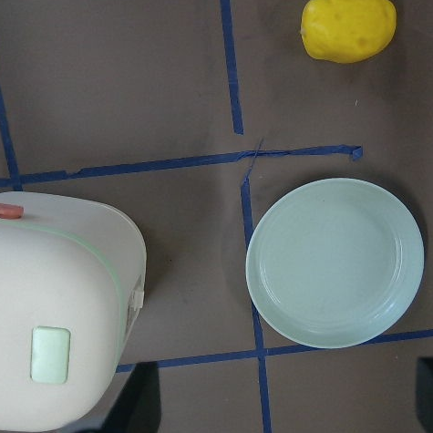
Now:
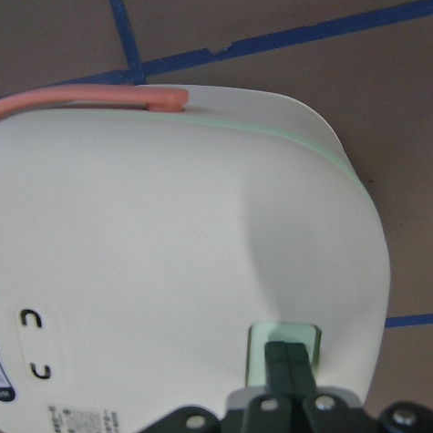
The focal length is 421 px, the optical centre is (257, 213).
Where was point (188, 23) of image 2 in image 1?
[53, 154]
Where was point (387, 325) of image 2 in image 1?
[187, 362]
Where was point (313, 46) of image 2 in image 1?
[132, 176]
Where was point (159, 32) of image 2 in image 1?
[33, 158]
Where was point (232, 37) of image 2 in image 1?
[81, 166]
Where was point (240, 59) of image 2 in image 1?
[85, 179]
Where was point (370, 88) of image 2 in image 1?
[167, 203]
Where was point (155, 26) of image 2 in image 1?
[31, 154]
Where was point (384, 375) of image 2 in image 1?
[187, 402]
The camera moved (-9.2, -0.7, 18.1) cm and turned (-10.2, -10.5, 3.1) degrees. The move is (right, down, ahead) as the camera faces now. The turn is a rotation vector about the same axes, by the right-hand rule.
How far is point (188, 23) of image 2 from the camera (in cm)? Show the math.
Same point in image 1: (53, 154)
Lens distortion: small
With the camera's turn undone = (53, 154) rotated by (10.2, 10.5, -3.1) degrees = (131, 91)
Shift in y = 91 - 23 = 68 px
Pixels from centre = 91 - 213 = -122 px
Depth = (focal length * move down - pixels from centre * move ahead) / shift = (421 * (-0.7) - (-122) * 18.1) / 68 = (-294.7 - (-2208.2)) / 68 = 1913.5 / 68 = 28.1 cm
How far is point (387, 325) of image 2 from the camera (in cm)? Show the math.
Same point in image 1: (187, 362)
Lens distortion: small
With the camera's turn undone = (187, 362) rotated by (10.2, 10.5, -3.1) degrees = (272, 282)
Shift in x = 272 - 387 = -115 px
Pixels from centre = 272 - 257 = 15 px
Depth = (focal length * move right - pixels from centre * move ahead) / shift = (421 * (-9.2) - 15 * 18.1) / (-115) = (-3873.2 - 271.5) / (-115) = -4144.7 / (-115) = 36.0 cm
